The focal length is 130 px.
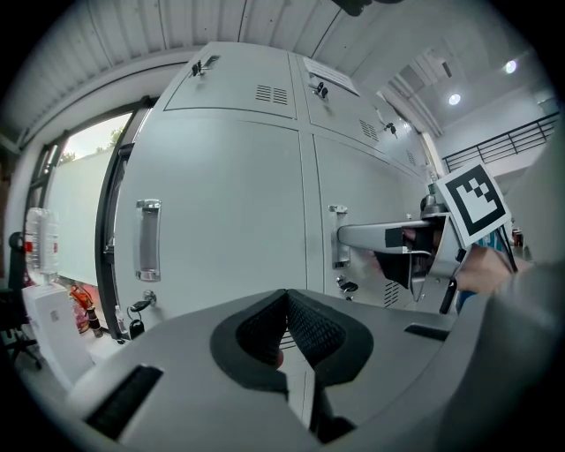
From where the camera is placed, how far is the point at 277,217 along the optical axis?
183 millimetres

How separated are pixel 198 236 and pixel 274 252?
10.0cm

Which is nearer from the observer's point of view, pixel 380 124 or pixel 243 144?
pixel 243 144

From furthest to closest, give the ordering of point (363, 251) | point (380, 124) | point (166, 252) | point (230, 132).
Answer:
point (380, 124), point (363, 251), point (230, 132), point (166, 252)

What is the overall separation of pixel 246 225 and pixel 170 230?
99mm

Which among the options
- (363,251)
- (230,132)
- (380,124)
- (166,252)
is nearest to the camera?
(166,252)

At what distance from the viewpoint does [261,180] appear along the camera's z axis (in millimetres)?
182

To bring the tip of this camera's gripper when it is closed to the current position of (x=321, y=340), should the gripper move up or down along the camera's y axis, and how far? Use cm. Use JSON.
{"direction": "down", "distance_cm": 1.7}

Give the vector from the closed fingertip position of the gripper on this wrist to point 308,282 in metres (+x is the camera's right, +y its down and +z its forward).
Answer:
(0.029, 0.032, 0.077)

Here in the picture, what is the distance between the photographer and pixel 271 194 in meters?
0.184

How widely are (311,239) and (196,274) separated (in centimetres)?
16.3

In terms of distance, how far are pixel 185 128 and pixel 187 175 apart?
3.43 inches

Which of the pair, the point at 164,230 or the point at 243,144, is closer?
the point at 164,230

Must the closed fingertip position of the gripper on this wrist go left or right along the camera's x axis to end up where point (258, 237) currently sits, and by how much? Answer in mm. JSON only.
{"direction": "left", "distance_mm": 41}

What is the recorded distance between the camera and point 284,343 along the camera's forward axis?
0.532 ft

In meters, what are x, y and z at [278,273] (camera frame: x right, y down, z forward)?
(-0.007, 0.065, 0.175)

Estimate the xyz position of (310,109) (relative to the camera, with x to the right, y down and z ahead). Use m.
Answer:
(0.058, -0.250, 0.230)

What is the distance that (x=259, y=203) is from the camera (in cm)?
17.7

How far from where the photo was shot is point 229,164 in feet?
0.555

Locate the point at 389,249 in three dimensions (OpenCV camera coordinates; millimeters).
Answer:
(120, 27, 126)

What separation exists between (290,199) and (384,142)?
1.279ft

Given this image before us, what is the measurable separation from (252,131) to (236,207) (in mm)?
130

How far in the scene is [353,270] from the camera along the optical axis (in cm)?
21.4

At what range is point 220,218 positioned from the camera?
0.160 m

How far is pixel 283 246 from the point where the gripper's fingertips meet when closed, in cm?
7.6

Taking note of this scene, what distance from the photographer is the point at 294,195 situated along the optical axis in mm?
194

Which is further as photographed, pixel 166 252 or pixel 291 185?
pixel 291 185
